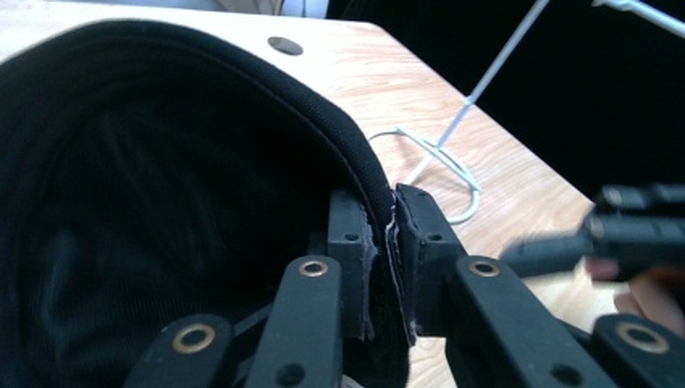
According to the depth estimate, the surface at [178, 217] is 16.4 centimeters from the camera.
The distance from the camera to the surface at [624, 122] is 84.2 centimeters.
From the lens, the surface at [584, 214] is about 42.8 centimeters away.
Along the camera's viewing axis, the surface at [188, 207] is 16.3 centimeters out.
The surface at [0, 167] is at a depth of 10.6 centimeters.
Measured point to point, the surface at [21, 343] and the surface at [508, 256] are 18.3 centimeters apart.
